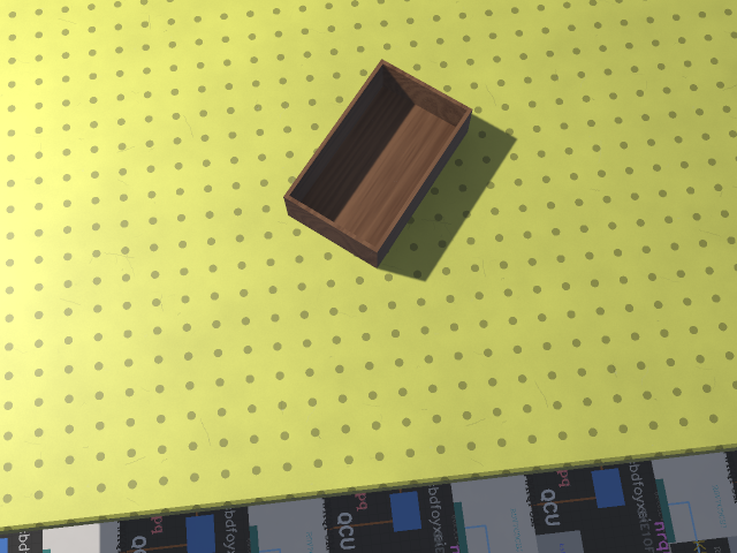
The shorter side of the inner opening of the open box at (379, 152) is 5.7 centimetres.
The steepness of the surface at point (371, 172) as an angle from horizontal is 0 deg.
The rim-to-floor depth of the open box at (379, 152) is 2.6 centimetres.
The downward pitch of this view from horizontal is 73 deg.
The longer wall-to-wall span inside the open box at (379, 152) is 9.8 centimetres.
